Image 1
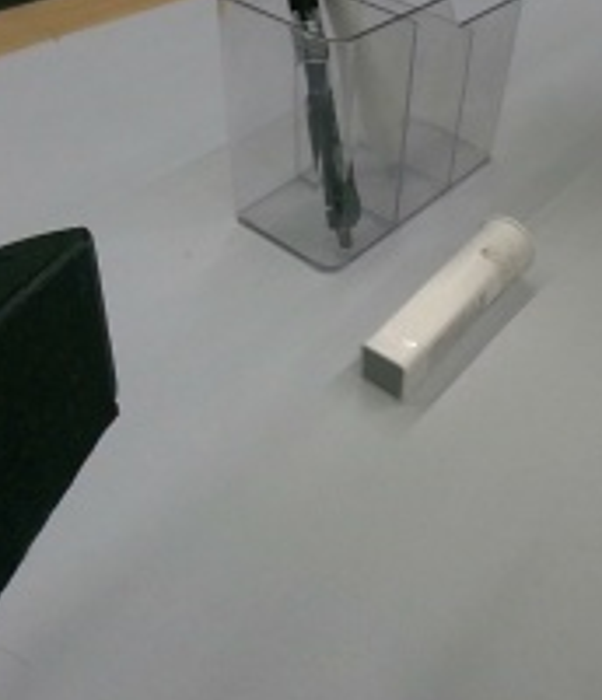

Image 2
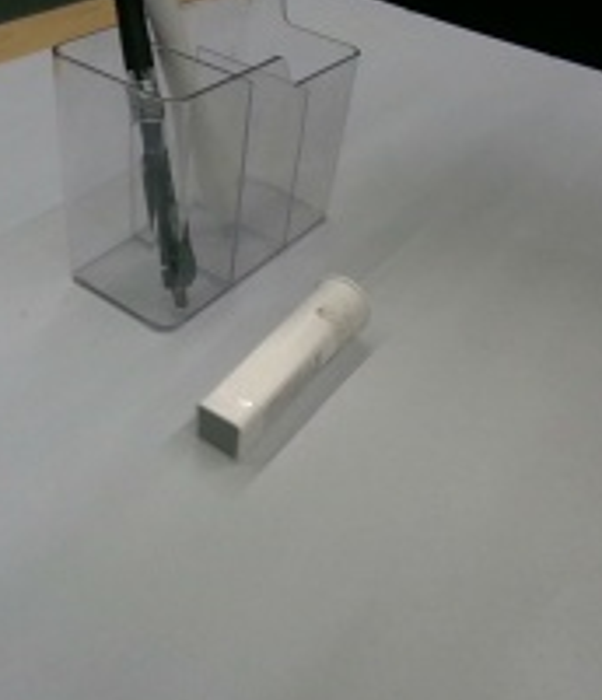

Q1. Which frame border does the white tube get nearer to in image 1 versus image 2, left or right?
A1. right

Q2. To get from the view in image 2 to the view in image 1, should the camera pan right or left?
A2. left

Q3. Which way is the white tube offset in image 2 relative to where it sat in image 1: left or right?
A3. left

